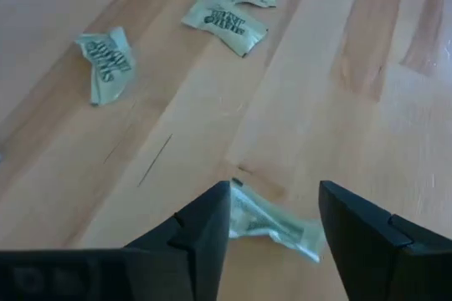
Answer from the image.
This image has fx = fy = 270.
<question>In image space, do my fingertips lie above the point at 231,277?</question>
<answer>Yes</answer>
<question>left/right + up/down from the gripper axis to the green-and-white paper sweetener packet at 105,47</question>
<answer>4.1 inches to the left, 2.2 inches up</answer>
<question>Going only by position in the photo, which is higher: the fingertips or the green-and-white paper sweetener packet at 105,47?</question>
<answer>The green-and-white paper sweetener packet at 105,47</answer>
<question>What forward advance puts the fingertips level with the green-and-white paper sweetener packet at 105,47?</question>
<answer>Roughly 3.4 inches</answer>
